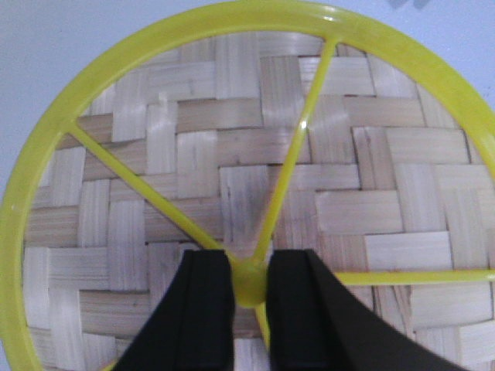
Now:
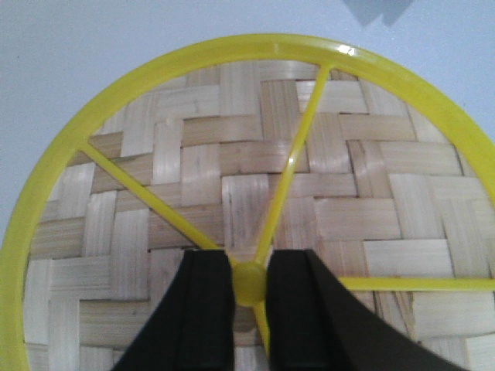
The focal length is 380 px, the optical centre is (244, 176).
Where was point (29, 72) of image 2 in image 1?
[74, 45]
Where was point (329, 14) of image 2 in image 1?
out of view
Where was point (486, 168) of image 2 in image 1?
out of view
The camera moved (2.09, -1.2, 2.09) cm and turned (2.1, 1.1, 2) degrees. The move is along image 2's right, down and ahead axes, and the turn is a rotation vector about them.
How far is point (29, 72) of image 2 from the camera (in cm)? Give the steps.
Match in image 1: (74, 45)
Lens distortion: small
Corrected for the turn = (74, 45) rotated by (-2.1, -1.1, -2) degrees = (63, 65)
Parallax in x = 63 - 29 = 34 px
Pixels from centre = 63 - 244 = -181 px
Depth = (focal length * move right - pixels from centre * move ahead) / parallax = (380 * 2.09 - (-181) * 2.09) / 34 = (794.2 - (-378.29)) / 34 = 1172.49 / 34 = 34.5 cm
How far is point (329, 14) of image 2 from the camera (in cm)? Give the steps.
Match in image 1: out of view, so can't triangulate
Depth: about 34.1 cm
